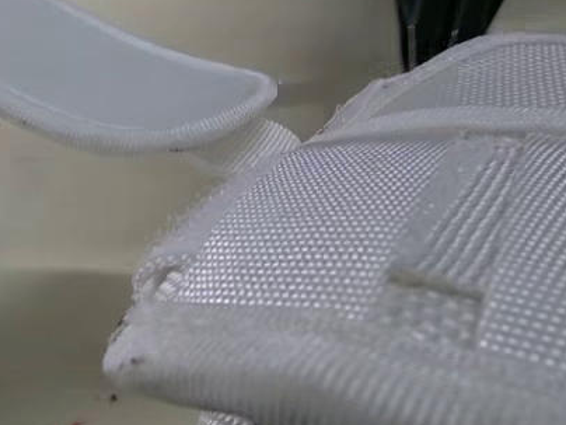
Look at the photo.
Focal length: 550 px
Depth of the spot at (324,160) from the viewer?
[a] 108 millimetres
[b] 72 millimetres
b
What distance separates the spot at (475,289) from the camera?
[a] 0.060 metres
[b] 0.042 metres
a
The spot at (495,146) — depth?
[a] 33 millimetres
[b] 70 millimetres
b
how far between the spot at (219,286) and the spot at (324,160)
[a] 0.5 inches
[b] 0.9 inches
b
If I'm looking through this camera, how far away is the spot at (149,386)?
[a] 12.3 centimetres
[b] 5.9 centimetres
b
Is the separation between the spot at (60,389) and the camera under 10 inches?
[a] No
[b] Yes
b
